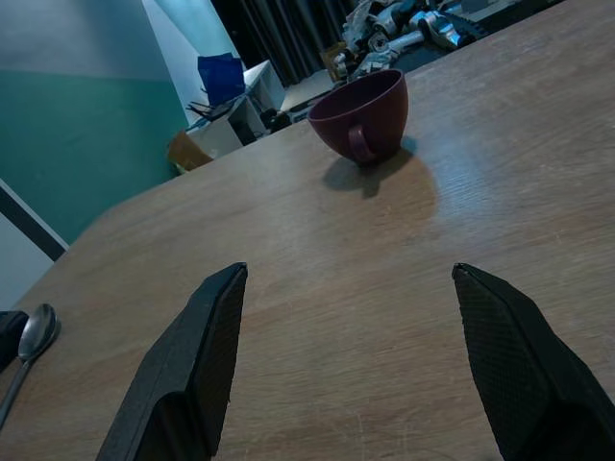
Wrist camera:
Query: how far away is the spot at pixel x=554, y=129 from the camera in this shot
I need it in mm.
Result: 284 millimetres
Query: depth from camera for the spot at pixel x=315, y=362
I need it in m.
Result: 0.216 metres
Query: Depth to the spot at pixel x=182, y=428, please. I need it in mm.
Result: 68 millimetres
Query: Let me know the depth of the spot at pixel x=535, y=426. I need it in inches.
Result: 2.7 inches
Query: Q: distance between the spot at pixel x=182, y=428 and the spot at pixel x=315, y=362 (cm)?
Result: 15.6 centimetres
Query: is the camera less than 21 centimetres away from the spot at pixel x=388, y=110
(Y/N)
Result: N
